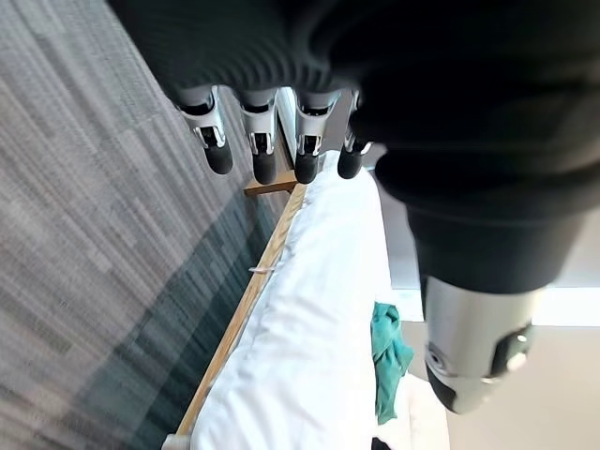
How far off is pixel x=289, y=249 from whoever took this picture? Roughly 77.7 centimetres.
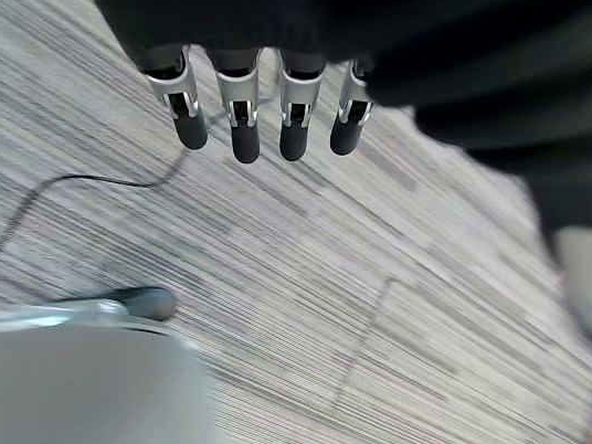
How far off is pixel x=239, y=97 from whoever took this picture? Roughly 14.1 centimetres.
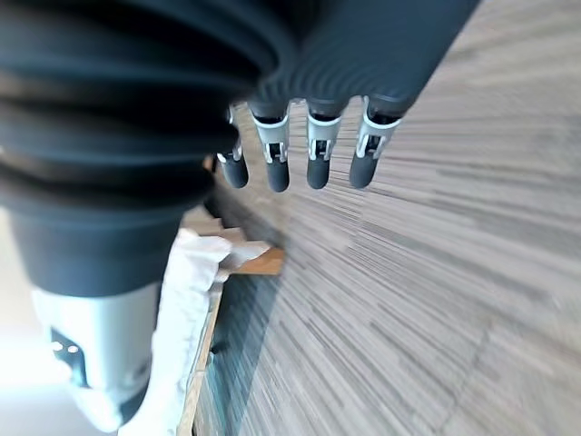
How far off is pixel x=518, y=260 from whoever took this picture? Roughly 55.7 centimetres.
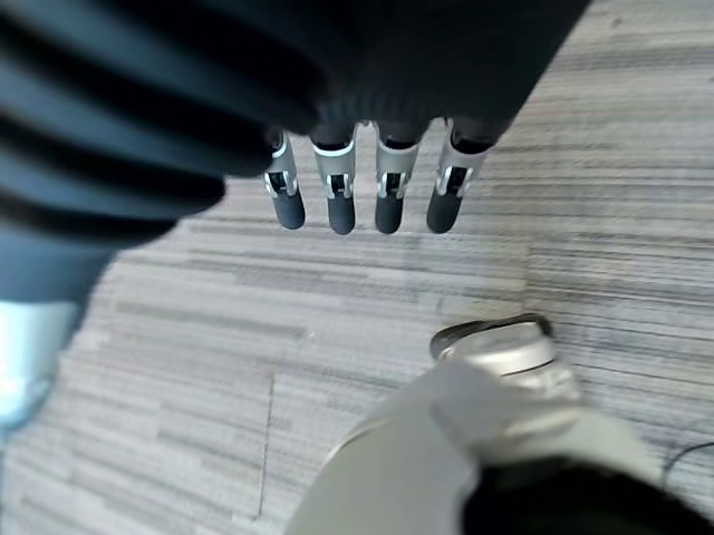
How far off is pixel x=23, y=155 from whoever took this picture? Roughly 7.1 centimetres.
